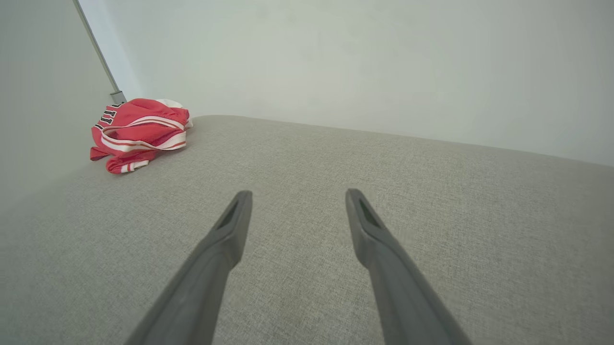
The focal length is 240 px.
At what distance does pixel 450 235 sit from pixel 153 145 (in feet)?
1.371

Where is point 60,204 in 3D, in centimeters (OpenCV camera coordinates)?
(-35.6, 2.1, 31.9)

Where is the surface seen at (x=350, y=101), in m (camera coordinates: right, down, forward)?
(0.101, -0.212, 0.559)

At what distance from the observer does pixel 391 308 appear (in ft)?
0.213

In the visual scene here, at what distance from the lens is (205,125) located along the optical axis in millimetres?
513

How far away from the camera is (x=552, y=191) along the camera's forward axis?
0.738 ft

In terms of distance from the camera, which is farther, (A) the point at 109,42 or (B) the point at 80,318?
(A) the point at 109,42

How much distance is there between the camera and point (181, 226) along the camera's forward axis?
242mm

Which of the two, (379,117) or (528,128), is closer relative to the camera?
(528,128)

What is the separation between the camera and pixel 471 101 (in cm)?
44.2

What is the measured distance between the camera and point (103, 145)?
37.8cm

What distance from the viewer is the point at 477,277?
16.2 centimetres

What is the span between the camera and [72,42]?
752 mm

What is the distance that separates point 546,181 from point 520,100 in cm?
25.4

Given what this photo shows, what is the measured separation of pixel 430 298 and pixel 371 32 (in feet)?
1.782

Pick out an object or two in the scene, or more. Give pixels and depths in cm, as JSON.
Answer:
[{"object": "garment", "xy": [137, 132], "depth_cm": 36.1}]

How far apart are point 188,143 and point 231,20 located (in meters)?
0.408

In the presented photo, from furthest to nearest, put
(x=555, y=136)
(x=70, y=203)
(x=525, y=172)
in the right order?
(x=555, y=136) > (x=70, y=203) > (x=525, y=172)
